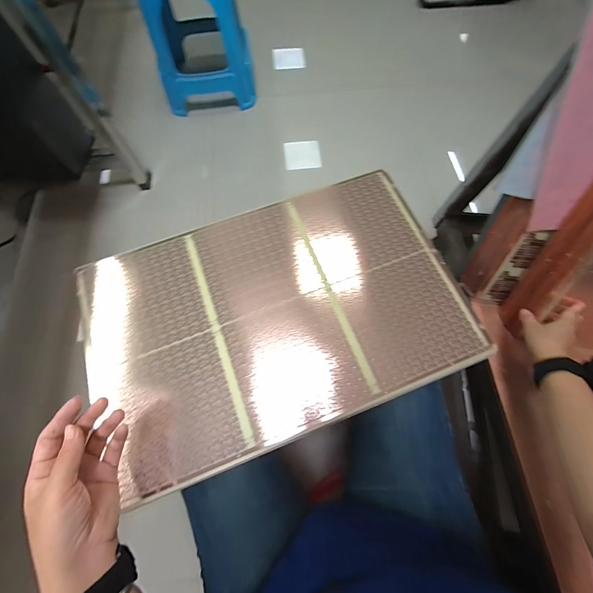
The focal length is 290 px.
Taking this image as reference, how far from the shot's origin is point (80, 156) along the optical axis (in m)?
0.91

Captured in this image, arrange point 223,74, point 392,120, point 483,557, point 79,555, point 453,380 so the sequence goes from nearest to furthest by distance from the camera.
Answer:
1. point 79,555
2. point 483,557
3. point 453,380
4. point 223,74
5. point 392,120

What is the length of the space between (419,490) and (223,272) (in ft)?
1.33

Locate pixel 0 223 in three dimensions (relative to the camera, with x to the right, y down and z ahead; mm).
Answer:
(-1149, -283, 1111)

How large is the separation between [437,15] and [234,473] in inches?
55.03

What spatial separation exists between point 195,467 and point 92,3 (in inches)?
78.71

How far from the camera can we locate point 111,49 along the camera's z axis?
55.61 inches

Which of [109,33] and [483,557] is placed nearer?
[483,557]

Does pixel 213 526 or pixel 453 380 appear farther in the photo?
pixel 453 380

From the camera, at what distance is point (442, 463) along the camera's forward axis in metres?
0.39

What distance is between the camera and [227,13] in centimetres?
96.6

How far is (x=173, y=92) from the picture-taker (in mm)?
1133

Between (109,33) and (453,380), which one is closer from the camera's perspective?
(453,380)

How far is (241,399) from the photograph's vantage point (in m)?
0.37

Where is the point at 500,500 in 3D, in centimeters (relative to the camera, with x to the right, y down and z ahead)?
(39.9, 39.8, 55.9)

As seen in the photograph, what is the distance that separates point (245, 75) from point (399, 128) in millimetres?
645

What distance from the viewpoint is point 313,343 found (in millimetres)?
396

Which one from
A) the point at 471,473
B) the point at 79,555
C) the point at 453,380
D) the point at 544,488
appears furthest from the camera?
the point at 453,380

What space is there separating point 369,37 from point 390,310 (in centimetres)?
118.8

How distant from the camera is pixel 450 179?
1.06 metres

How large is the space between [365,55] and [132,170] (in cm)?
97.3

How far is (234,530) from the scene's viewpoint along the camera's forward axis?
0.36 meters

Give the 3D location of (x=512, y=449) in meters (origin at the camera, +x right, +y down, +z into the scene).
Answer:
(0.359, 0.255, 0.476)
